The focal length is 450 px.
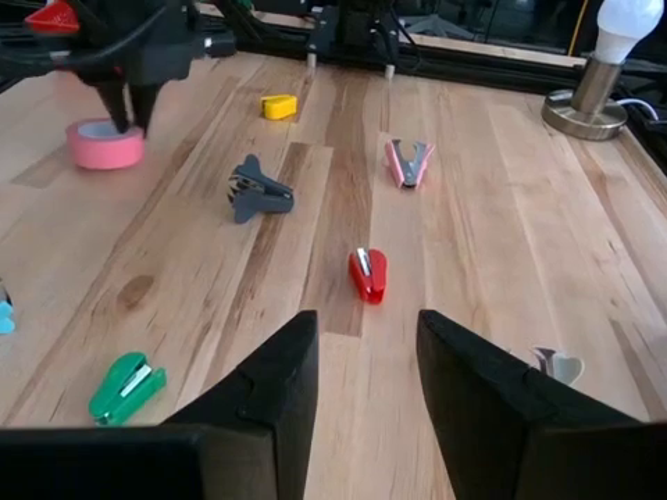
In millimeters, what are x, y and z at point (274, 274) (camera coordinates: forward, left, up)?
(322, 42, -17)

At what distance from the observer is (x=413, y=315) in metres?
0.31

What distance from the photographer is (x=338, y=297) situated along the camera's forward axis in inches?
12.34

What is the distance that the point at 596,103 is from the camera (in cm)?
53.2

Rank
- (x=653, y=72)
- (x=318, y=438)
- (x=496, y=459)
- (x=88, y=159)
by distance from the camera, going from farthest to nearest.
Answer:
(x=653, y=72) → (x=88, y=159) → (x=318, y=438) → (x=496, y=459)

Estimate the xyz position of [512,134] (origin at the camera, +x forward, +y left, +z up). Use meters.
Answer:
(0.522, -0.207, 0.135)

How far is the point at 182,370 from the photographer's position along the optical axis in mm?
259

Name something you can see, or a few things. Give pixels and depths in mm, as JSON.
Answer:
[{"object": "green stapler", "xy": [125, 385], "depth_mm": 232}, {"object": "dark staple remover", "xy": [256, 190], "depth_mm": 359}, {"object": "red stapler", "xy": [367, 272], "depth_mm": 314}]

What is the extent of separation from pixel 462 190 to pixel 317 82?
25.5cm

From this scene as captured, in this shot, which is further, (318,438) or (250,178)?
(250,178)

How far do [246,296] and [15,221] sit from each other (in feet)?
0.62

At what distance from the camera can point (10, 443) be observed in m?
0.04

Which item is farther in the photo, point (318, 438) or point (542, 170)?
point (542, 170)

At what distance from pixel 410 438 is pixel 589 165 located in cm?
39.0

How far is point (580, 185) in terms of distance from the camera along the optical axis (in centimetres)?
45.6

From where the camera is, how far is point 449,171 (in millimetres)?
450

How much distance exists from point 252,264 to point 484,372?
0.27 meters

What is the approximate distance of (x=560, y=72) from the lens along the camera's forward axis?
64.3 centimetres
